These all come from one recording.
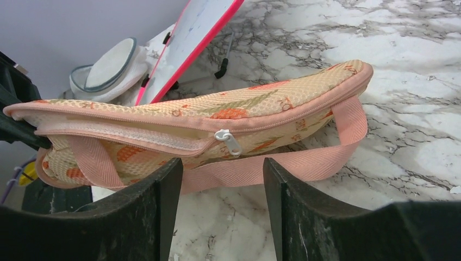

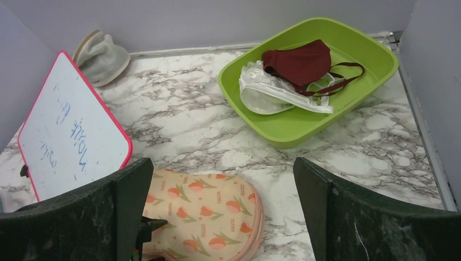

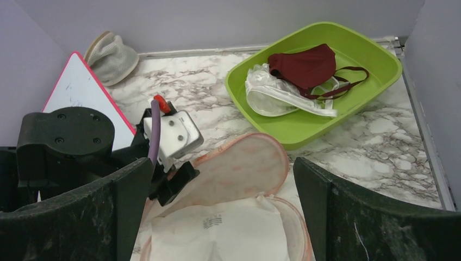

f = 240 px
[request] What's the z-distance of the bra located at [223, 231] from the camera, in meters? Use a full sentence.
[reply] From where the picture was taken, the bra located at [223, 231] is about 0.423m away.
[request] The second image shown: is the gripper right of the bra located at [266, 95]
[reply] Nope.
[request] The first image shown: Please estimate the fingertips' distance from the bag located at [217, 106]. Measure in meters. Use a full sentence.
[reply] From the end effector fingertips to the bag located at [217, 106] it is 0.036m.
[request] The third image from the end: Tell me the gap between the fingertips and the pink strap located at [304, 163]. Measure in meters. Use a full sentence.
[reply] Distance from the claw tips to the pink strap located at [304, 163] is estimated at 0.062m.
